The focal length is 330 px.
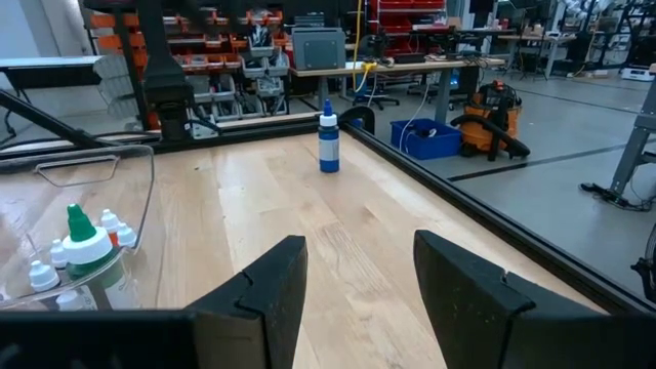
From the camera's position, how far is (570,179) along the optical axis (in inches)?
99.24

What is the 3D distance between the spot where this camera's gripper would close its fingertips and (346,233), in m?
0.300

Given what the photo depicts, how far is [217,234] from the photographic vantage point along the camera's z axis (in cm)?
41.1

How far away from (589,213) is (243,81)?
8.456 ft

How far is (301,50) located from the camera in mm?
2432

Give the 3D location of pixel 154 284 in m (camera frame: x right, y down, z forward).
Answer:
(-0.178, 0.099, 0.332)

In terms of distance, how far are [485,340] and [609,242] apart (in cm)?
231.5

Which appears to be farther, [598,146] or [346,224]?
[598,146]

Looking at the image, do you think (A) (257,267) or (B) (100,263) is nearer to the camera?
(A) (257,267)

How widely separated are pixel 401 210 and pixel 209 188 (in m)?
0.303

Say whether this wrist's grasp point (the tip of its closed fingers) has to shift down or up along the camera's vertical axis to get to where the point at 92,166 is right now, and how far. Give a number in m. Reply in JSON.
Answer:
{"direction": "up", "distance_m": 0.058}

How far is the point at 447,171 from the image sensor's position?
8.858ft

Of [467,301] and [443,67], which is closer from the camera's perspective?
[467,301]

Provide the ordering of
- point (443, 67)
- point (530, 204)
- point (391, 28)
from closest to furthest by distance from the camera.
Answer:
point (530, 204), point (443, 67), point (391, 28)

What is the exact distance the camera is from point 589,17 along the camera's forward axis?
462.8cm

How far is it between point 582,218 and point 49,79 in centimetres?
416.2

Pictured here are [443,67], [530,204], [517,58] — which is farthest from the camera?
[517,58]

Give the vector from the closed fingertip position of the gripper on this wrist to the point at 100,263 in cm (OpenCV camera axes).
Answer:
(-13.8, 2.5, 7.3)

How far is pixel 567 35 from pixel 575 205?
3.819 meters

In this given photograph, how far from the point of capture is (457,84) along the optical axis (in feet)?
12.031

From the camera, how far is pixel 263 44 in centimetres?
232.5

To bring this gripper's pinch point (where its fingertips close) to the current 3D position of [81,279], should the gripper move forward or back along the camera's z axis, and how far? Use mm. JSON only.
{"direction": "forward", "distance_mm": 65}

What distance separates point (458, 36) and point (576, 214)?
3036 mm

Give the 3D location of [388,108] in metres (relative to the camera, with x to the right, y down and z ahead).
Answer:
(0.811, -1.084, 4.539)

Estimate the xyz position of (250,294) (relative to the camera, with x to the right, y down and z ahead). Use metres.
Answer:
(-0.015, 0.020, 0.062)

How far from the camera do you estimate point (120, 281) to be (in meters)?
0.193

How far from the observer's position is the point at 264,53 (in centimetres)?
234.2
